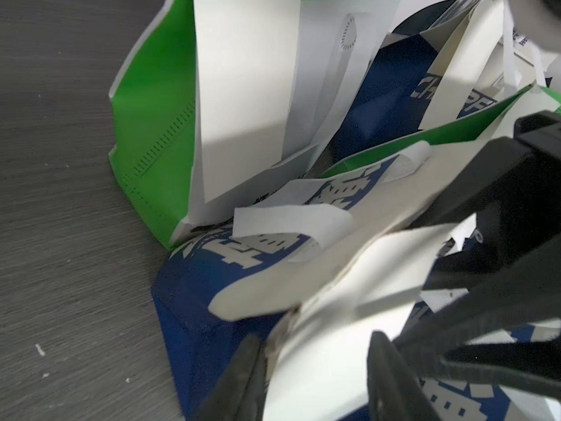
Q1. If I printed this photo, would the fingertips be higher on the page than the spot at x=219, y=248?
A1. No.

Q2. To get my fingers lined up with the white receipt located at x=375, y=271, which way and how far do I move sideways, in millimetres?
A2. Estimate: 25 mm to the right.

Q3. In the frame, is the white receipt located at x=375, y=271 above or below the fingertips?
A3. The white receipt located at x=375, y=271 appears above the fingertips in the frame.

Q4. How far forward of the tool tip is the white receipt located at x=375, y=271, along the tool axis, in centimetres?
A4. About 2.9 cm, forward only.

